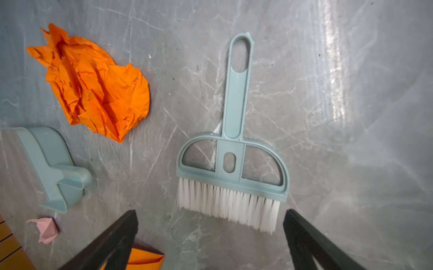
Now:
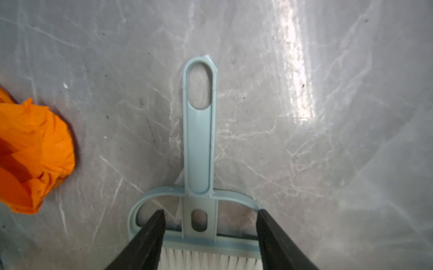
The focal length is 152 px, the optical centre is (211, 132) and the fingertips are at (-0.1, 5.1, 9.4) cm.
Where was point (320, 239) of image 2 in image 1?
[330, 192]
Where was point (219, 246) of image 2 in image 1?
[243, 185]
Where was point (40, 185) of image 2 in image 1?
[126, 122]
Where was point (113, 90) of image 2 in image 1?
[180, 59]
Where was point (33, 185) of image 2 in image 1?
[119, 125]
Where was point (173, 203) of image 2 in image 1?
[210, 148]
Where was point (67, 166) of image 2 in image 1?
[144, 111]
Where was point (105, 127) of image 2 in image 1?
[171, 86]
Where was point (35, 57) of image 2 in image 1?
[135, 37]
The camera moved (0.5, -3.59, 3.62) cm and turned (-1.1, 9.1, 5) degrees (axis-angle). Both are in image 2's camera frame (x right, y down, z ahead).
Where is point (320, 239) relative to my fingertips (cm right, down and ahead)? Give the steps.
Same point in image 1: (330, 192)
Lens distortion: small
With the camera's turn undone = (330, 192) rotated by (1.1, -9.1, -5) degrees = (298, 174)
Shift in y = 174 - 239 = -65 px
Pixels from centre = 174 - 132 = 42 px
Depth = (focal length * move down - pixels from centre * move ahead) / shift = (152 * (-3.59) - 42 * 3.62) / (-65) = (-545.68 - 152.04) / (-65) = -697.72 / (-65) = 10.7 cm
Right of the camera ~ 7.7 cm
Down from the camera ~ 7.1 cm
Offset = (right, down, depth) - fingertips = (7.7, 7.1, 10.7) - (-0.1, 5.1, 9.4) = (7.8, 2.0, 1.3) cm
Between the fingers? no
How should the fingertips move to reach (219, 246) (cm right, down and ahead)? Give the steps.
Same point in image 1: (243, 185)
Lens distortion: small
With the camera's turn undone = (243, 185) rotated by (1.1, -9.1, -5) degrees = (223, 179)
Shift in y = 179 - 246 = -67 px
Pixels from centre = 179 - 132 = 47 px
Depth = (focal length * move down - pixels from centre * move ahead) / shift = (152 * (-3.59) - 47 * 3.62) / (-67) = (-545.68 - 170.14) / (-67) = -715.82 / (-67) = 10.7 cm
Right of the camera ~ 0.6 cm
Down from the camera ~ 7.6 cm
Offset = (right, down, depth) - fingertips = (0.6, 7.6, 10.7) - (-0.1, 5.1, 9.4) = (0.7, 2.5, 1.3) cm
Between the fingers? no
